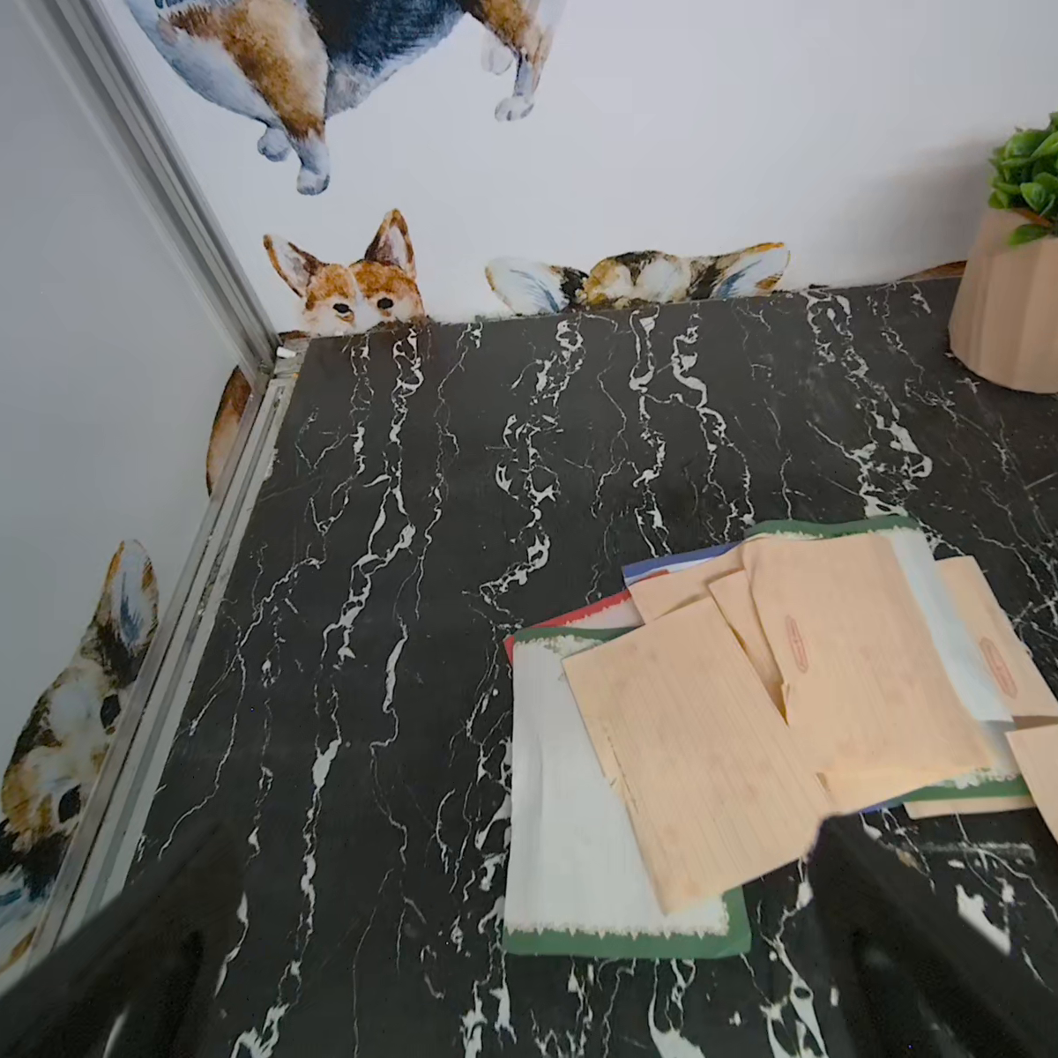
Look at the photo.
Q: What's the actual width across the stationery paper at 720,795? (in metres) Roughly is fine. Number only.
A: 0.10
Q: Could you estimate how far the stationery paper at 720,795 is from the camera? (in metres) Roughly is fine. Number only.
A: 0.32
